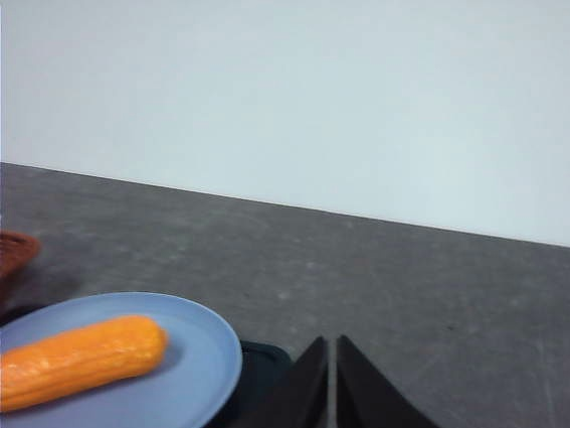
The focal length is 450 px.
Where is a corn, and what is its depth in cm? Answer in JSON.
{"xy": [78, 360], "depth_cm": 32.8}
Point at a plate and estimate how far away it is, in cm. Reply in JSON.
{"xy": [191, 383], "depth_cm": 36.0}
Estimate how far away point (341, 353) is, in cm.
10.8
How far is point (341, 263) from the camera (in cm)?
60.8
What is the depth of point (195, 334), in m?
0.397
